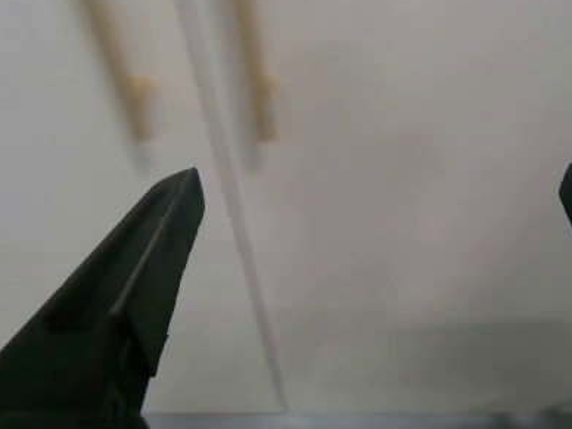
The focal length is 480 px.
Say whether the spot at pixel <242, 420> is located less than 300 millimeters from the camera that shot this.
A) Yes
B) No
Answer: B
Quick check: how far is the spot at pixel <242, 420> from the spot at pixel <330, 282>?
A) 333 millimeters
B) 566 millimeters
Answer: A
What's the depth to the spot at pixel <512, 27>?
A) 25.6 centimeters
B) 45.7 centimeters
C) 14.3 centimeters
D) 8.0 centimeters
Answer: A
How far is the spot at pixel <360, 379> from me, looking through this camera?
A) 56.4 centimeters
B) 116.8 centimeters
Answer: A
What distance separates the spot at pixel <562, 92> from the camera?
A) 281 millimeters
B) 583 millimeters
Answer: A
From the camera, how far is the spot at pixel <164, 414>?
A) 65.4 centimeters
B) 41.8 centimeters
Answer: A
